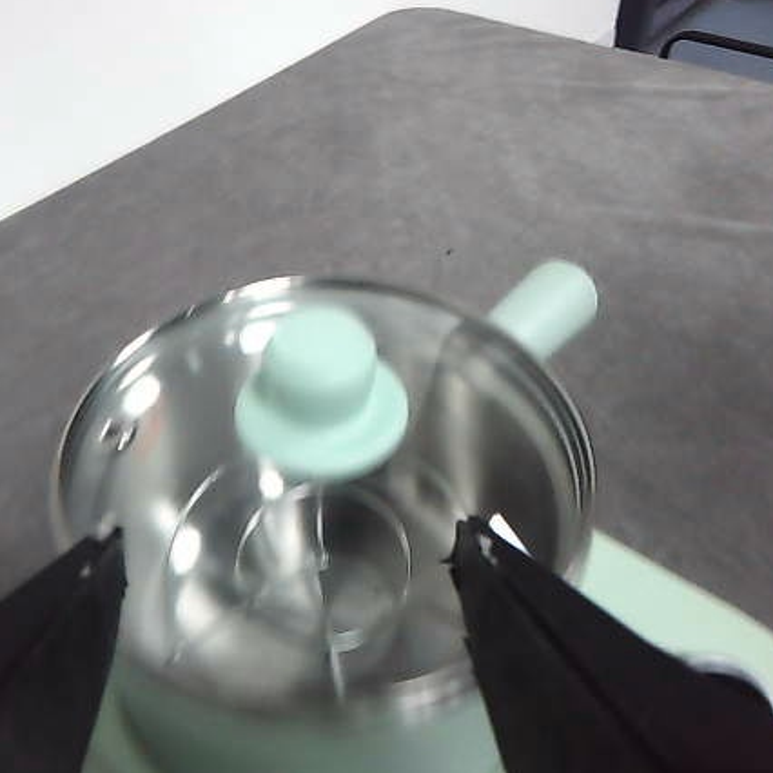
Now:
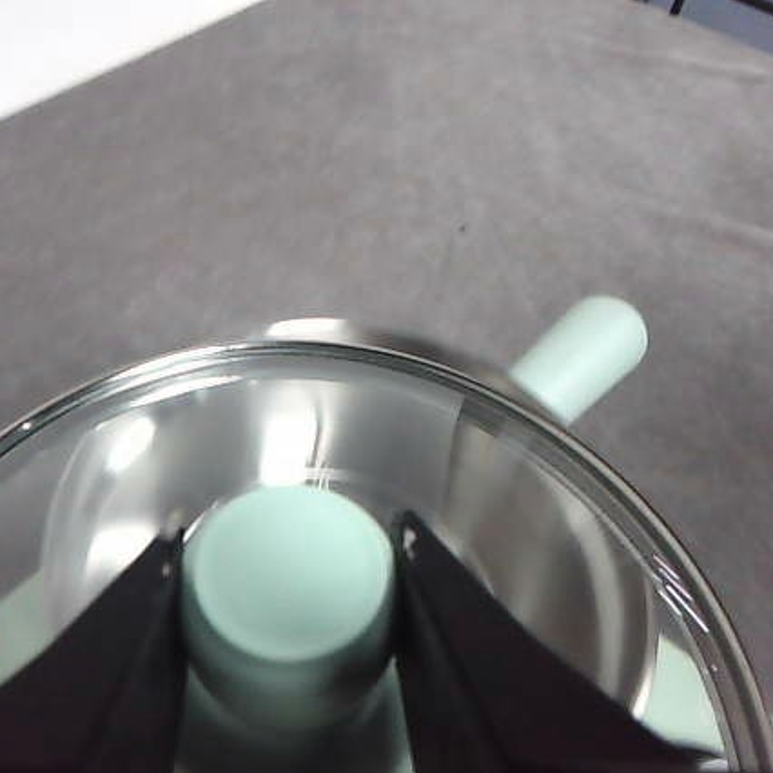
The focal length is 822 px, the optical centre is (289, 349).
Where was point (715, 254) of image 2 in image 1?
[692, 249]
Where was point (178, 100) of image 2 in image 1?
[183, 174]
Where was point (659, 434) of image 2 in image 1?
[650, 409]
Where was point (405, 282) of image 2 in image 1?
hidden
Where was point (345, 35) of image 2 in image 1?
[331, 104]
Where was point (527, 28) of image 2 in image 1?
[498, 78]
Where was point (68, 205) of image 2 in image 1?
[89, 271]
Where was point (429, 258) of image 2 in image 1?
[420, 280]
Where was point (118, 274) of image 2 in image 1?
[137, 323]
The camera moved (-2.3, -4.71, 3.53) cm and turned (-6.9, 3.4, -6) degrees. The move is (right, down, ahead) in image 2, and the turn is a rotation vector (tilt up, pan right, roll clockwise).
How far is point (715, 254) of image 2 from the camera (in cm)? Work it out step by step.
Same point in image 1: (692, 249)
Lens distortion: small
Corrected for the turn = (692, 249) rotated by (6.9, -3.4, 6) degrees = (653, 191)
Parallax in y = 191 - 254 = -63 px
Pixels from centre = 191 - 349 = -158 px
Depth = (focal length * move down - pixels from centre * move ahead) / parallax = (822 * (-4.71) - (-158) * 3.53) / (-63) = (-3871.62 - (-557.74)) / (-63) = -3313.88 / (-63) = 52.6 cm
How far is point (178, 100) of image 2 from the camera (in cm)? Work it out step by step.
Same point in image 1: (183, 174)
Lens distortion: small
Corrected for the turn = (183, 174) rotated by (6.9, -3.4, 6) degrees = (154, 52)
Parallax in y = 52 - 100 = -48 px
Pixels from centre = 52 - 349 = -297 px
Depth = (focal length * move down - pixels from centre * move ahead) / parallax = (822 * (-4.71) - (-297) * 3.53) / (-48) = (-3871.62 - (-1048.41)) / (-48) = -2823.21 / (-48) = 58.8 cm
